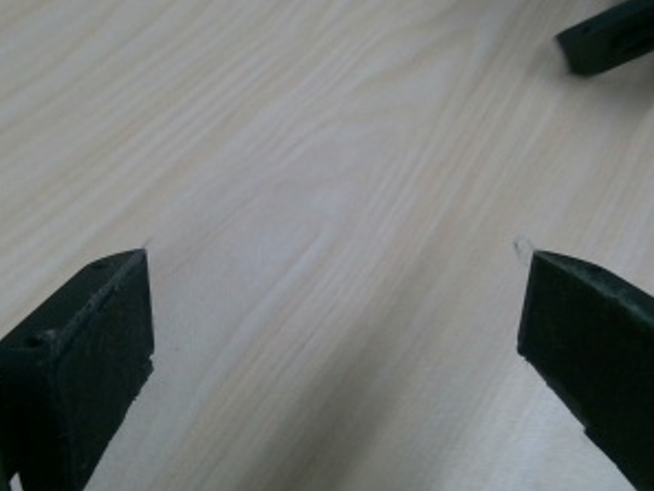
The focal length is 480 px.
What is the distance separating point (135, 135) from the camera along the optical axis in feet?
0.593

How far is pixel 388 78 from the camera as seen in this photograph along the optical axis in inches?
8.06

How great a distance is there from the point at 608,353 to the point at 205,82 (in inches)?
6.83

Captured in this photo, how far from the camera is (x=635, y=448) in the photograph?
0.244ft

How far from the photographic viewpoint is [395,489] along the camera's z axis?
0.133 meters

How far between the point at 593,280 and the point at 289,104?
141mm

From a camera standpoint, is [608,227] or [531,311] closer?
[531,311]

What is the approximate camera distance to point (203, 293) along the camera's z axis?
0.506ft

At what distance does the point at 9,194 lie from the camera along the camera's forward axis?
0.165m

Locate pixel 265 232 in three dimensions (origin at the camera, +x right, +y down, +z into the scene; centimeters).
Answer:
(-2.2, -0.5, 16.6)

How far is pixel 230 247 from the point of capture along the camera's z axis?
0.162m

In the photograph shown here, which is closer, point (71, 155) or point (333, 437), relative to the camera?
point (333, 437)

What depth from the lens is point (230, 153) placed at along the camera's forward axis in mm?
181

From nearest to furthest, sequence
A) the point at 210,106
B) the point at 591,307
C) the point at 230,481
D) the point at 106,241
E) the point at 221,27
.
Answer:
1. the point at 591,307
2. the point at 230,481
3. the point at 106,241
4. the point at 210,106
5. the point at 221,27

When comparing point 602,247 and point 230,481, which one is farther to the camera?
point 602,247

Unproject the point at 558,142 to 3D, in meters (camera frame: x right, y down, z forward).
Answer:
(0.091, -0.041, 0.195)

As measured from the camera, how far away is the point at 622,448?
7.7cm

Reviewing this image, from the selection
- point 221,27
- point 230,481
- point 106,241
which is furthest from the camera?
point 221,27

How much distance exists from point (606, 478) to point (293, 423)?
0.090 m

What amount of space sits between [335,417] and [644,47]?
184mm

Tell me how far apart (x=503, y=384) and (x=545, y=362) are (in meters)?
0.060

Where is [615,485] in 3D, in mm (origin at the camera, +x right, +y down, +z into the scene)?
(81, 68, 139)

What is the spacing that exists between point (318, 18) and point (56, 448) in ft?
0.677
